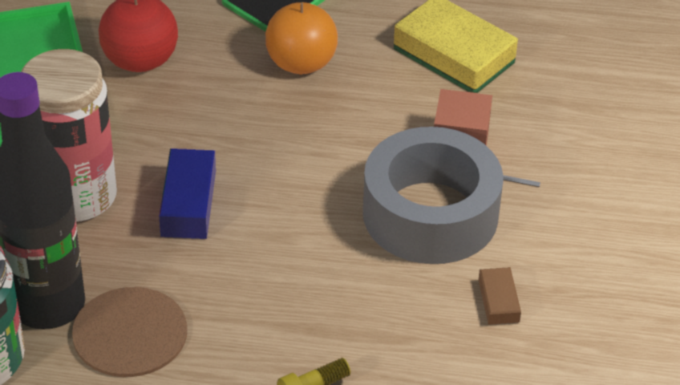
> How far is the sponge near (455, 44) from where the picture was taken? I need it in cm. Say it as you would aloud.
one hundred fifty-eight centimetres
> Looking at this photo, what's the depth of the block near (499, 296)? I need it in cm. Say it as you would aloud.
one hundred thirty-nine centimetres
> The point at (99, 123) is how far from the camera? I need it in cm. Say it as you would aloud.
one hundred thirty-nine centimetres
